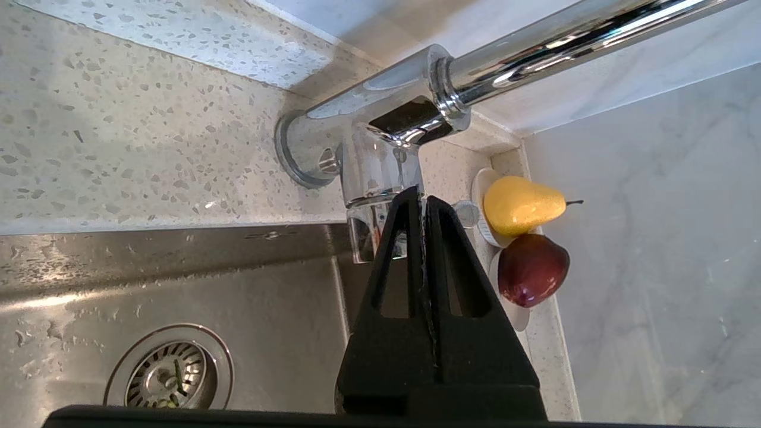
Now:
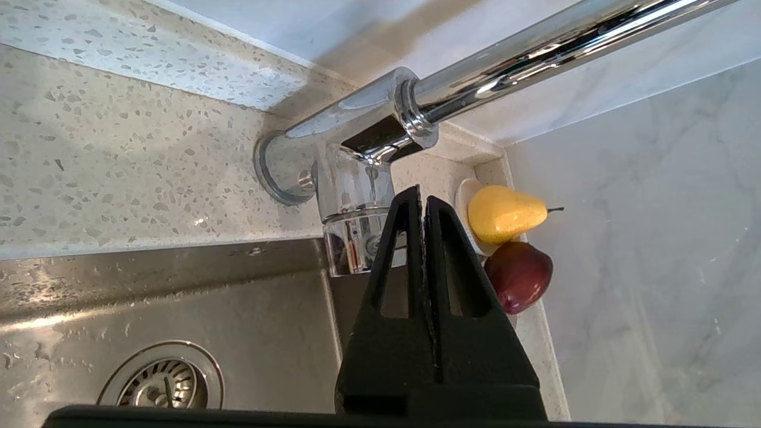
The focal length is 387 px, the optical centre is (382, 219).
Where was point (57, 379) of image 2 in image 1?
[69, 358]
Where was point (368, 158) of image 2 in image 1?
[397, 139]
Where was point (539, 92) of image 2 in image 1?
[566, 79]
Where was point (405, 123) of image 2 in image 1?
[439, 104]
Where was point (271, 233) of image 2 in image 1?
[292, 216]
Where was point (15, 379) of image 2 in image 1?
[27, 357]
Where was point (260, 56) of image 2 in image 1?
[286, 29]
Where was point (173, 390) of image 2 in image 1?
[183, 373]
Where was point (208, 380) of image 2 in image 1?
[218, 364]
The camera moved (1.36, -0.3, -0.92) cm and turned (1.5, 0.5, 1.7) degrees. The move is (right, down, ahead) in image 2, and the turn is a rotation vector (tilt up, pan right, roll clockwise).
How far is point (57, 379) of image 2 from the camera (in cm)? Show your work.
Match in image 1: (69, 358)
Lens distortion: small
Without the rotation = (69, 358) rotated by (-1.5, -0.5, -1.7) degrees = (65, 380)
Shift in x = 65 - 57 = 8 px, too small to triangulate
Depth ≈ 30.8 cm
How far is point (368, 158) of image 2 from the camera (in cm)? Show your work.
Match in image 1: (397, 139)
Lens distortion: small
Without the rotation = (397, 139) rotated by (-1.5, -0.5, -1.7) degrees = (391, 149)
Shift in x = 391 - 368 = 23 px
Pixels from centre = 391 - 382 = 9 px
Depth = (focal length × move right - pixels from centre × move ahead) / shift = (387 × 1.36 - 9 × (-0.92)) / 23 = (526.32 - (-8.28)) / 23 = 534.6 / 23 = 23.2 cm
